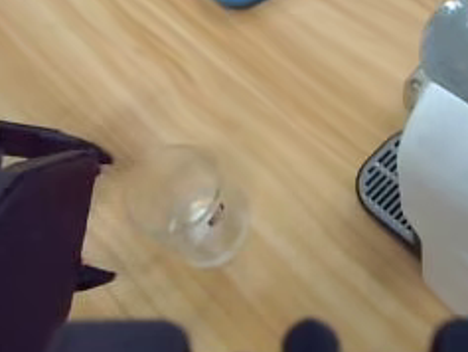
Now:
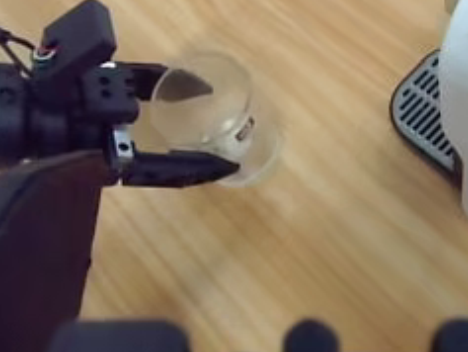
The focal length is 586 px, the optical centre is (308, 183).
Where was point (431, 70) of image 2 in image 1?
[393, 150]
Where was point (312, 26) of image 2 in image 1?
[285, 104]
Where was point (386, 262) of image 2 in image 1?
[351, 330]
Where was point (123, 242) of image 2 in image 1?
[98, 308]
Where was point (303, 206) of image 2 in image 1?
[273, 275]
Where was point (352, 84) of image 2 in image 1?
[321, 159]
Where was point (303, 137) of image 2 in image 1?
[274, 208]
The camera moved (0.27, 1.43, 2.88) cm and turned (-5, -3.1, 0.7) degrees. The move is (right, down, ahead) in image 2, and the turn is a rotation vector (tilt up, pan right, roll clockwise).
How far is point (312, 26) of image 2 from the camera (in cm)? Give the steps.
Match in image 1: (285, 104)
Lens distortion: small
With the camera's turn undone = (285, 104) rotated by (5, 3.1, -0.7) degrees = (315, 51)
Shift in y = 51 - 26 = 25 px
Pixels from centre = 51 - 183 = -132 px
Depth = (focal length × move down - pixels from centre × move ahead) / shift = (586 × 1.43 - (-132) × 2.88) / 25 = (837.98 - (-380.16)) / 25 = 1218.14 / 25 = 48.7 cm
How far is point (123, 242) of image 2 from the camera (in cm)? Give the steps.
Match in image 1: (98, 308)
Lens distortion: small
With the camera's turn undone = (98, 308) rotated by (5, 3.1, -0.7) degrees = (137, 256)
Shift in x = 137 - 123 = 14 px
Pixels from centre = 137 - 308 = -171 px
Depth = (focal length × move right - pixels from centre × move ahead) / shift = (586 × 0.27 - (-171) × 2.88) / 14 = (158.22 - (-492.48)) / 14 = 650.7 / 14 = 46.5 cm
